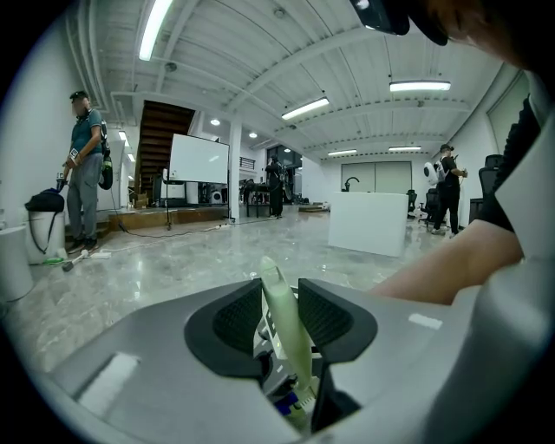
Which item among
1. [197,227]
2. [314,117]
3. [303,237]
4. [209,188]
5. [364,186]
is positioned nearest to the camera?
[303,237]

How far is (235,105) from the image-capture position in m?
2.335

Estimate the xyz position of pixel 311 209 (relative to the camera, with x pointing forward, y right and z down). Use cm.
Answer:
(560.8, 141.4, -37.7)

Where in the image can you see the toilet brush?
[283, 334]

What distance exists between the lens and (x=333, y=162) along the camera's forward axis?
5770mm

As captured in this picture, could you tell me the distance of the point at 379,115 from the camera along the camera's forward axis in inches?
93.01

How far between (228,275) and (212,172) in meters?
2.290

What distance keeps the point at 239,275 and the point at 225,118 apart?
3622mm

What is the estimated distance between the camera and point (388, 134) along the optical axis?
10.115ft

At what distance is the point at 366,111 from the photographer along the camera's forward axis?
2.138 metres

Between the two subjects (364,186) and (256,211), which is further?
(364,186)

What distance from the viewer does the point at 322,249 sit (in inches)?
47.76

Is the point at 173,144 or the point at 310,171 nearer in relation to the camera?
the point at 173,144

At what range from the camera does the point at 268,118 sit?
3156mm

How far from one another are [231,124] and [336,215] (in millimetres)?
3352

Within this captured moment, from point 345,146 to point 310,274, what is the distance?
16.778 feet

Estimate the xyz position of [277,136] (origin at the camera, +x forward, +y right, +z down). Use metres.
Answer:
(3.906, -0.079, -2.695)

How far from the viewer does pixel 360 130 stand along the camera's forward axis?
327.7 centimetres
